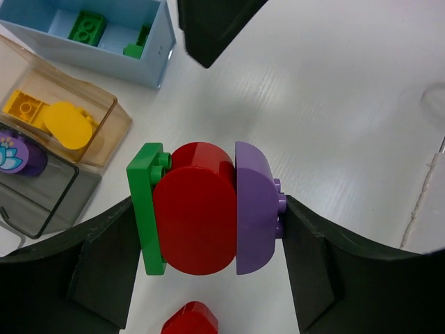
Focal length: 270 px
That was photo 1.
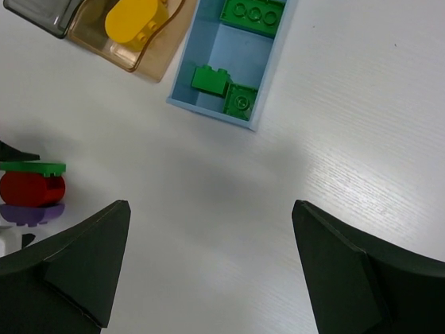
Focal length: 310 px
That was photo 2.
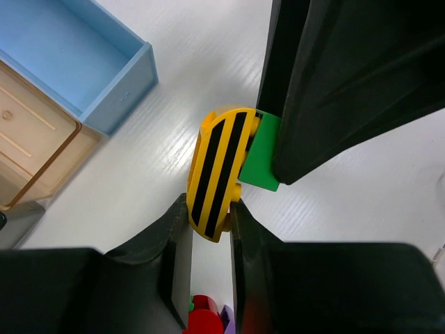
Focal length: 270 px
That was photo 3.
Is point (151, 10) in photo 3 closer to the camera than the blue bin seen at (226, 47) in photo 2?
yep
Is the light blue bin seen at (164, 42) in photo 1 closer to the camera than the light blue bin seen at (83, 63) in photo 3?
nope
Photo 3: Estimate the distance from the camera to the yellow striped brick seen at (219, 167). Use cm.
11.7 cm
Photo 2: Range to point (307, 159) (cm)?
31.3 cm
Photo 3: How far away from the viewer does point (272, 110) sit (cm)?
14.3 cm
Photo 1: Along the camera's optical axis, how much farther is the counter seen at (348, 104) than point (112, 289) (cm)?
24.8 cm
